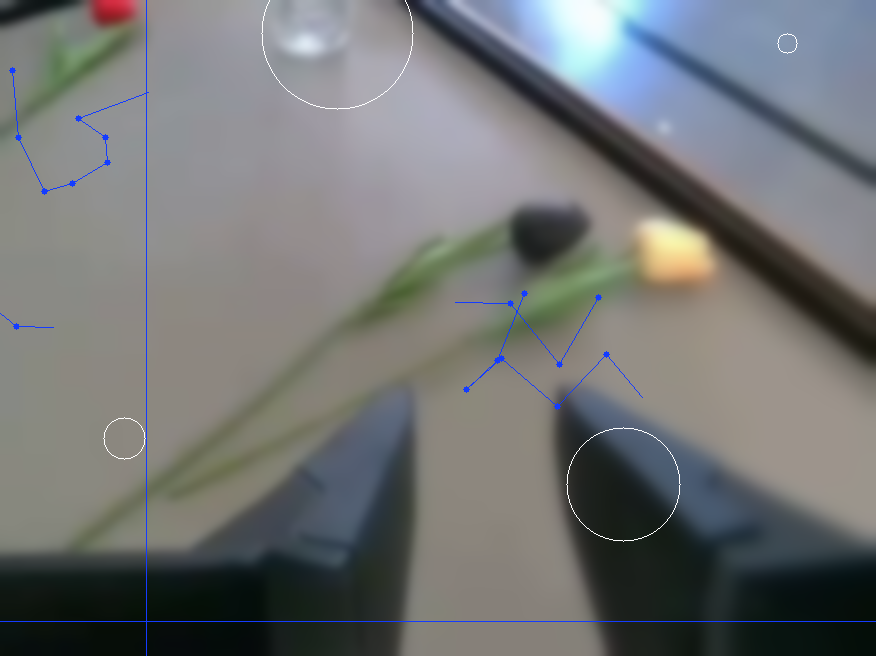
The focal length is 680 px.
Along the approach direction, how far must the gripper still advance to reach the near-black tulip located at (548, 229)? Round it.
approximately 11 inches
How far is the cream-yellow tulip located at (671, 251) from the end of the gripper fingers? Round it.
approximately 12 inches
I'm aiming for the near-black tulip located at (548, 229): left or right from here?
right
